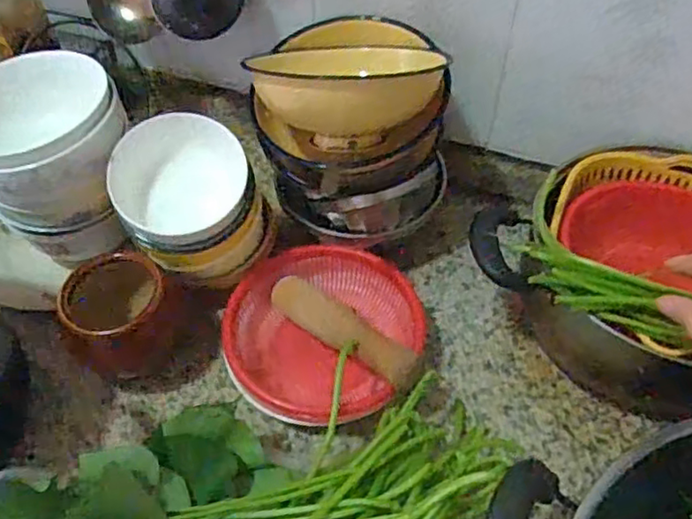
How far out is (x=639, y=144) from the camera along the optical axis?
0.638 m

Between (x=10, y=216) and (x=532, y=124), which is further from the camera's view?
(x=532, y=124)

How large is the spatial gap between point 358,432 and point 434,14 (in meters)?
0.402

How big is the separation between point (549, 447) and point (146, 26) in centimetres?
60.2

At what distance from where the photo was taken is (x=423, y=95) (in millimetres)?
555

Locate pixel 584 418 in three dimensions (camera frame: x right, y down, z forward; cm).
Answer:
(21.1, 14.1, 57.6)

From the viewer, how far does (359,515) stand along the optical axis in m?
0.448

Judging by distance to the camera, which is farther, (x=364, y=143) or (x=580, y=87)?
(x=580, y=87)

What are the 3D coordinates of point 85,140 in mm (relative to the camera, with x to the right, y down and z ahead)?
(-226, -103, 550)

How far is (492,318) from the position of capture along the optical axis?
0.644m

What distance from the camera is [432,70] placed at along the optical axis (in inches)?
21.53

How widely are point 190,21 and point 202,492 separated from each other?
454mm

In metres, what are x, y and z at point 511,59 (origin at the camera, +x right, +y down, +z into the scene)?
(0.162, -0.195, 0.633)

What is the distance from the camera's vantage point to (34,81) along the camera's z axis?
1.818 ft

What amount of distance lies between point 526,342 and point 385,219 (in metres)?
0.181

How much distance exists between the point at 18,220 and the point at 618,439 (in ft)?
1.894

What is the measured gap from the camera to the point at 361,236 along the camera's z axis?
621 millimetres

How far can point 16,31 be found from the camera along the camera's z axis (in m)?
0.725

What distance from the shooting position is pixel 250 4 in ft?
2.237

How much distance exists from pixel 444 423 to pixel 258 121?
313 millimetres

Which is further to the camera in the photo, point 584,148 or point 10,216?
point 584,148
